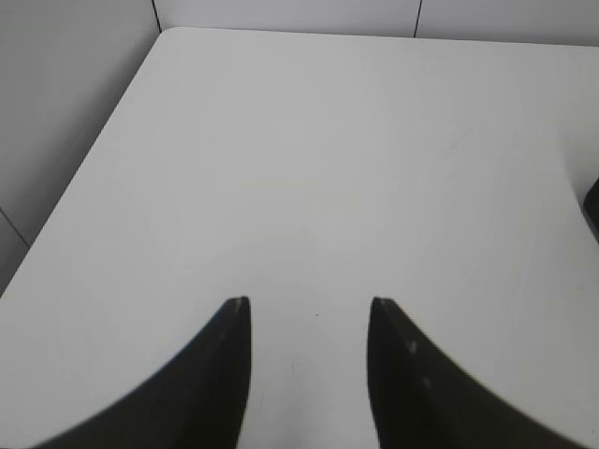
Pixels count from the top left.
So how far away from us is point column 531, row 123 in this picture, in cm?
That's 51.1cm.
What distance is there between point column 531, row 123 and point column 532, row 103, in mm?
About 40mm.
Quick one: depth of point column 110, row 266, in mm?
It's roughly 386mm from the lens.
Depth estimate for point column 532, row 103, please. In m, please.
0.536m or so.
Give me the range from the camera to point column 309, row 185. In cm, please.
Approximately 44.8cm.
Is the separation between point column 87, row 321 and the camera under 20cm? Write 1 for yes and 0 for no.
0
